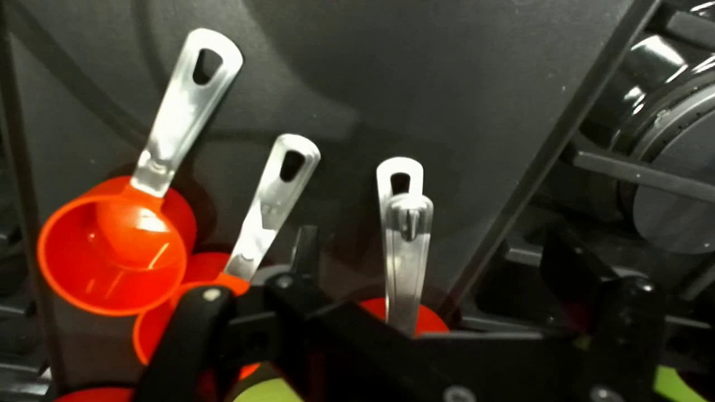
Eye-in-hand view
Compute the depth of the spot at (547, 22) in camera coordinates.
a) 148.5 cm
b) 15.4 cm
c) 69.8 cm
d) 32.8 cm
b

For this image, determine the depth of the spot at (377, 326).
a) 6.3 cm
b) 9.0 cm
b

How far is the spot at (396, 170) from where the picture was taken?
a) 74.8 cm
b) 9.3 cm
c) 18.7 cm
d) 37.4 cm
c

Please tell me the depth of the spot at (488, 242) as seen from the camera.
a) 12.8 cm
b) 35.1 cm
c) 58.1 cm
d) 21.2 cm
d

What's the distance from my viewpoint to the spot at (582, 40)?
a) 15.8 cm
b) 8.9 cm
a

